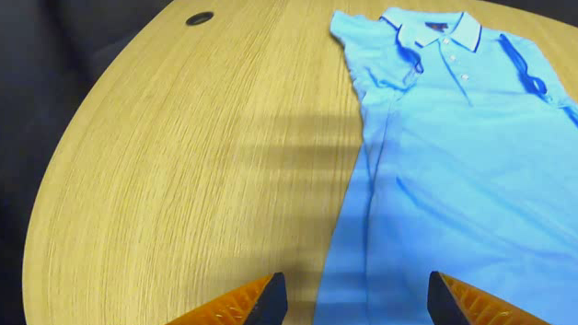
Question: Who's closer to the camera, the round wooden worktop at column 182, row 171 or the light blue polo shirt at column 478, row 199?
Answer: light blue polo shirt

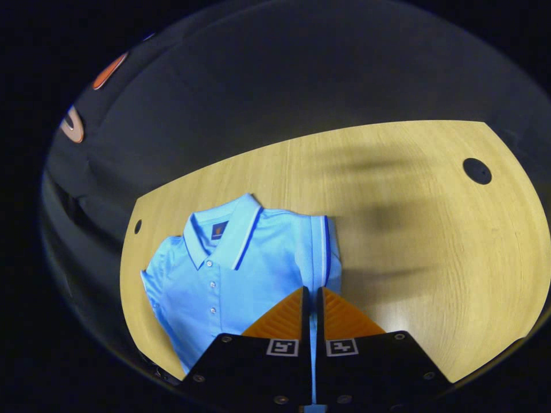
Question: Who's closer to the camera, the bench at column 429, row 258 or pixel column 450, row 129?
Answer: bench at column 429, row 258

